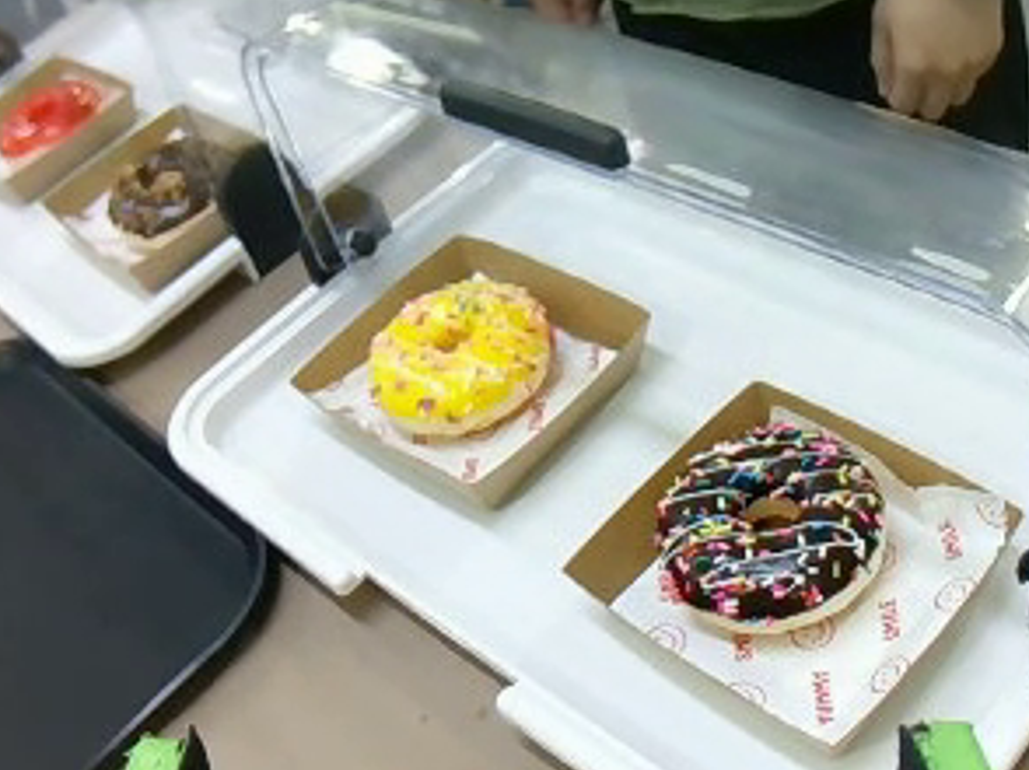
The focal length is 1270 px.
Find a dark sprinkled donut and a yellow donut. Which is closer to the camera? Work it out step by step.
Dark sprinkled donut: at (768, 526), depth ≈ 50.2 cm
Yellow donut: at (460, 358), depth ≈ 61.2 cm
Comparison: 50.2 < 61.2
Answer: dark sprinkled donut
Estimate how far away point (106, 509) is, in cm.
64.0
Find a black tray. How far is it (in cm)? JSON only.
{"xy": [8, 586], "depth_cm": 61.4}
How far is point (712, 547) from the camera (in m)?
0.501
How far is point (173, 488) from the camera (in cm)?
63.9
